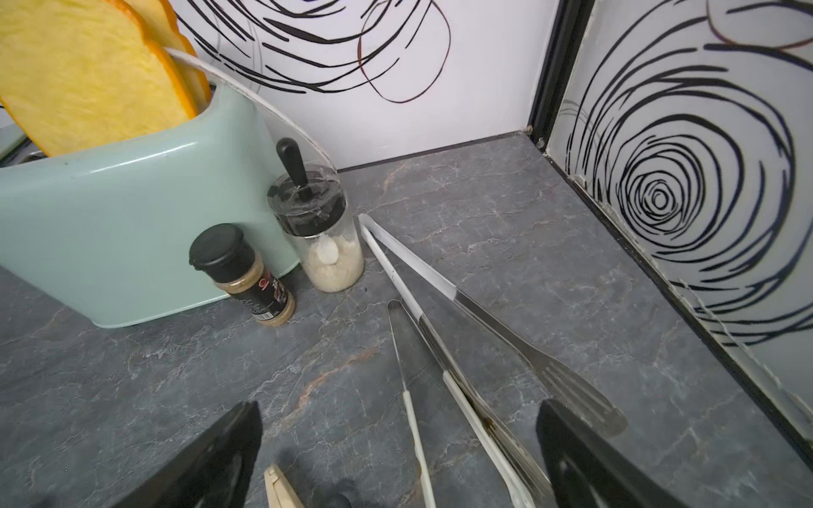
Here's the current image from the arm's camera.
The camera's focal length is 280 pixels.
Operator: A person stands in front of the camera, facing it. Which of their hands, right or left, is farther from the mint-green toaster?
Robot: left
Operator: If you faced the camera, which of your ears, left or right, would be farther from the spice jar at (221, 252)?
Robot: left
